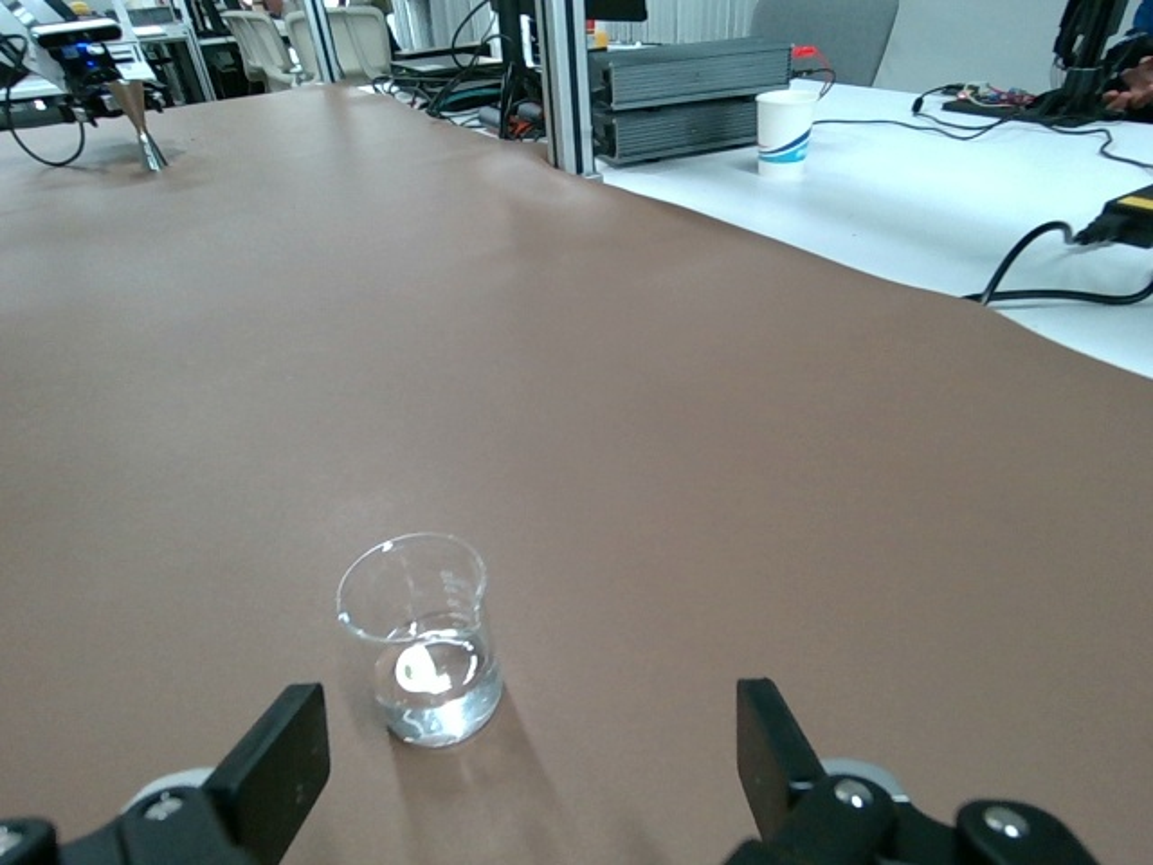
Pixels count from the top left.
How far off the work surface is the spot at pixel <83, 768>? about 0 millimetres
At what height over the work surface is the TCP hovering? about 81 millimetres
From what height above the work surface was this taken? about 222 millimetres
